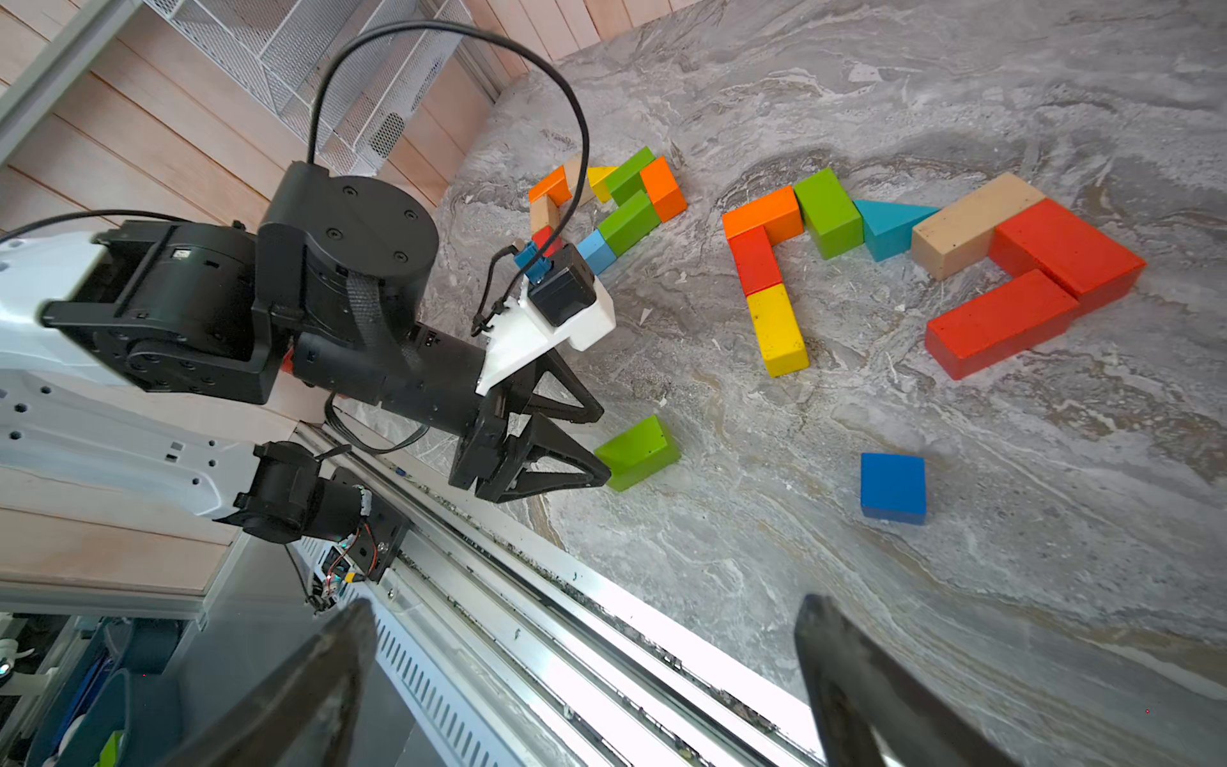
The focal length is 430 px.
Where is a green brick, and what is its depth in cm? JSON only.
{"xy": [637, 452], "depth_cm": 34.2}
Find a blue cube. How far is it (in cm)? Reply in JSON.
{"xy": [893, 487], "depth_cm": 24.5}
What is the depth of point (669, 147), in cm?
51.9
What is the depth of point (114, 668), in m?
0.585
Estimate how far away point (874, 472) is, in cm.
25.1
